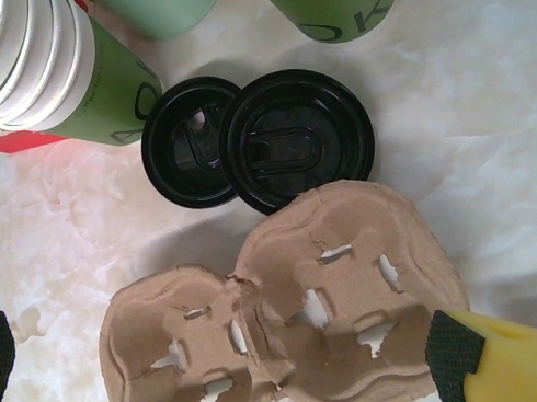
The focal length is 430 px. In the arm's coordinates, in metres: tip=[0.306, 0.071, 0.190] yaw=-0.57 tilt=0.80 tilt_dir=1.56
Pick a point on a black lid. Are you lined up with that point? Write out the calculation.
Black lid: pixel (297, 133)
Going straight down, the gripper lands at: (366, 286)
Gap right in the image ≈ -0.033 m
Gap up in the image ≈ 0.092 m
Image right, in the arm's axes = (cos(yaw), sin(yaw)) = (cos(-0.57), sin(-0.57)) = (0.842, -0.540)
Image up, in the arm's axes = (-sin(yaw), cos(yaw)) = (0.540, 0.842)
Move = gap right × image right + gap up × image up = -0.033 × (0.842, -0.540) + 0.092 × (0.540, 0.842) = (0.022, 0.095) m
New position = tip + move = (0.306, 0.071) + (0.022, 0.095) = (0.328, 0.166) m
Distance to move = √(0.022² + 0.095²) = 0.098 m
Lined up (within 0.02 m)? 0.098 ≥ 0.02, so no
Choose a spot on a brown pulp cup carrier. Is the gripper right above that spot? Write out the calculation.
Brown pulp cup carrier: pixel (190, 334)
Going straight down, the gripper lands at: (366, 286)
Gap right in the image ≈ -0.120 m
Gap up in the image ≈ -0.035 m
Image right, in the arm's axes = (cos(yaw), sin(yaw)) = (cos(-0.57), sin(-0.57)) = (0.842, -0.540)
Image up, in the arm's axes = (-sin(yaw), cos(yaw)) = (0.540, 0.842)
Move = gap right × image right + gap up × image up = -0.120 × (0.842, -0.540) + (-0.035) × (0.540, 0.842) = (-0.120, 0.035) m
New position = tip + move = (0.306, 0.071) + (-0.120, 0.035) = (0.186, 0.106) m
Distance to move = √((-0.120)² + 0.035²) = 0.125 m
Lined up (within 0.02 m)? 0.125 ≥ 0.02, so no
